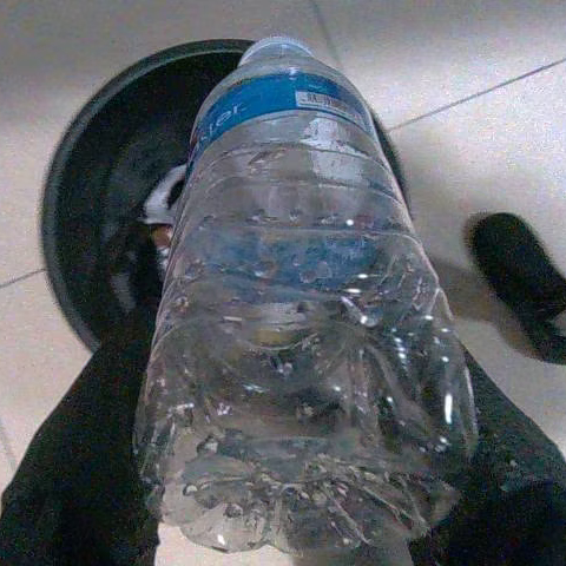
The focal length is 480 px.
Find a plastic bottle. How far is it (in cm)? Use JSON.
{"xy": [305, 418], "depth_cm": 6.4}
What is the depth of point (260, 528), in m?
0.073
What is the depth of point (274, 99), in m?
0.121
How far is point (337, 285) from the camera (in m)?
0.072
